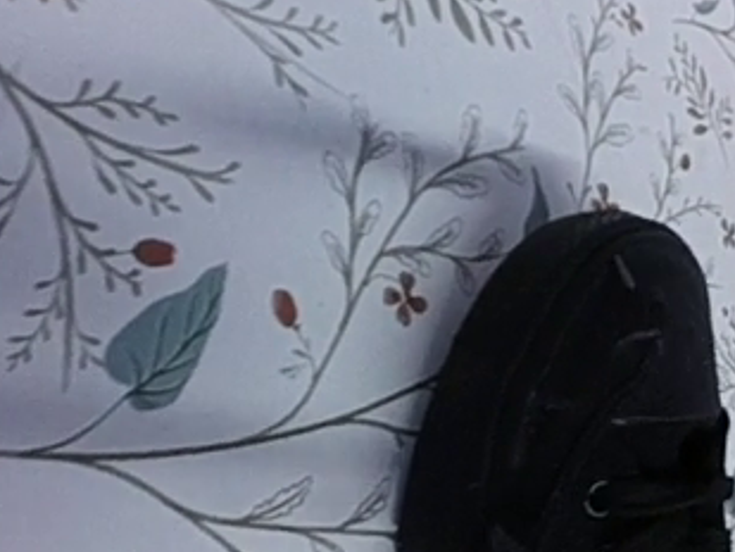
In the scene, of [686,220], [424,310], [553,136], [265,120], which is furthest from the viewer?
[686,220]

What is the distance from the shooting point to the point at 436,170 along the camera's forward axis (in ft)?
0.65

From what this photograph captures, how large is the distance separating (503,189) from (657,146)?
0.278ft

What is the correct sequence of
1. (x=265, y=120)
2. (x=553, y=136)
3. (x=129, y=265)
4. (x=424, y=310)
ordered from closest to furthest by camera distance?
(x=129, y=265) → (x=265, y=120) → (x=424, y=310) → (x=553, y=136)

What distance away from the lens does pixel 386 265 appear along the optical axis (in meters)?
0.19

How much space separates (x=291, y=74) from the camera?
0.17 m

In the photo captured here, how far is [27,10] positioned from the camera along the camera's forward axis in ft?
0.46

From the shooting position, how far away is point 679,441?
7.26 inches

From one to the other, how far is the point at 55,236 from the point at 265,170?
4.8 cm

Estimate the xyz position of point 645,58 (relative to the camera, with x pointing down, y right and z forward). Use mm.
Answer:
(-77, 97, 267)

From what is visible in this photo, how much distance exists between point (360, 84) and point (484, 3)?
0.06 m

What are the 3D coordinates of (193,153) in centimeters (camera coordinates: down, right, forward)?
(-2.4, -3.5, 15.9)

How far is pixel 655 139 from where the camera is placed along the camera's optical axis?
26.3cm

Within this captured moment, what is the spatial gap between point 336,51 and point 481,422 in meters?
0.09

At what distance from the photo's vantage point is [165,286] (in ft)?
0.50

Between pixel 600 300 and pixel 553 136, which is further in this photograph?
pixel 553 136

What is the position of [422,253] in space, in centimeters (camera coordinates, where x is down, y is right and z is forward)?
(-0.5, 1.3, 19.3)

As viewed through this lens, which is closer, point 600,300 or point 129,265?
point 129,265

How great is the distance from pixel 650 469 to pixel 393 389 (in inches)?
2.48

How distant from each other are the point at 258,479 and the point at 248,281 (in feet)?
0.13

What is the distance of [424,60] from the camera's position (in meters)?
0.20

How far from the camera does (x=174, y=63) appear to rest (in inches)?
6.20

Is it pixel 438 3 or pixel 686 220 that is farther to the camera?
pixel 686 220
